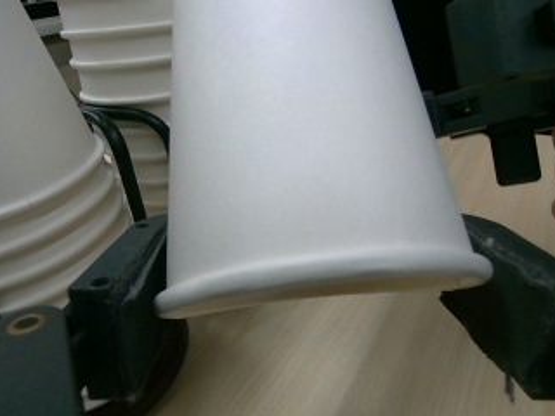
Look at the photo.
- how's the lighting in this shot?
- it's fairly dim and soft, with the dark parts around the edges looking quite shadowy.
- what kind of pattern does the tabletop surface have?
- it has a light wood grain pattern.
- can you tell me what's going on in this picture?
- a dark gripper is around an upside-down white paper cup above a light wood surface, with stacks of similar cups behind it and to the left.
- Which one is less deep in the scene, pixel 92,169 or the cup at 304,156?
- the cup at 304,156
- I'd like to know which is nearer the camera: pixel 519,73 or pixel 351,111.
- pixel 351,111
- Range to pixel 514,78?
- approx. 0.094 metres
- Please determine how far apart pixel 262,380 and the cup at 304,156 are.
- approx. 0.169 metres
